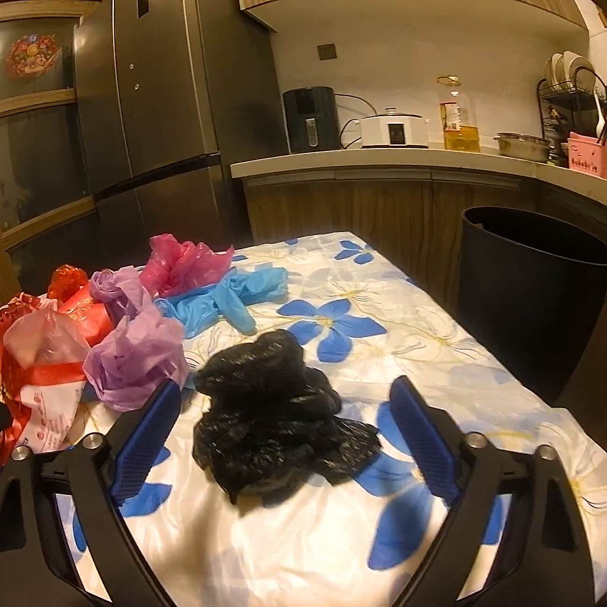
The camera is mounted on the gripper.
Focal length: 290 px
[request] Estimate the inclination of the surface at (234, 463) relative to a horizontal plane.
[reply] 36 deg
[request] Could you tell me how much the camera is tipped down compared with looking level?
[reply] 32 deg
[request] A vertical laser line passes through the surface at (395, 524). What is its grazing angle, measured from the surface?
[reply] 90 deg
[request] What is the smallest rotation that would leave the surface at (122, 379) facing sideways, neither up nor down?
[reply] 22 deg
